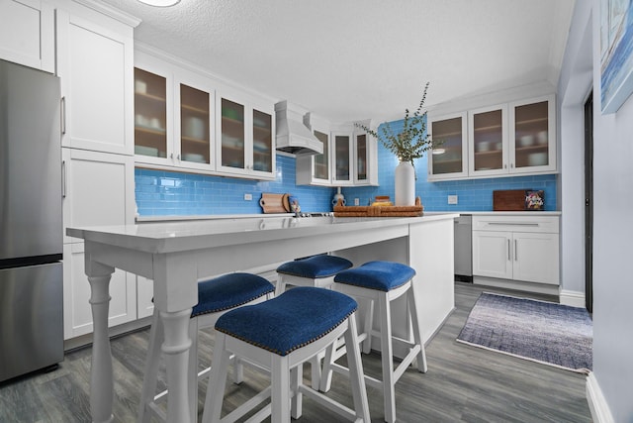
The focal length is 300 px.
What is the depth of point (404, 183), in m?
2.148
